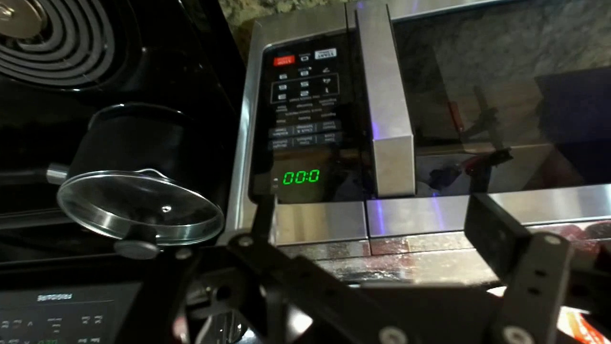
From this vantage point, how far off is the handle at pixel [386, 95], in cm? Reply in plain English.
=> The handle at pixel [386, 95] lies at roughly 23.0 centimetres from the camera.
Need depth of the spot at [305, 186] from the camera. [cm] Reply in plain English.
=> The camera sees the spot at [305, 186] at a depth of 24.9 centimetres.
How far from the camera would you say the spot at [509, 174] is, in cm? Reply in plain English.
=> The range from the camera to the spot at [509, 174] is 22.6 centimetres.
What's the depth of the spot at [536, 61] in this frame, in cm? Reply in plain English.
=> The z-distance from the camera to the spot at [536, 61] is 27.3 centimetres.
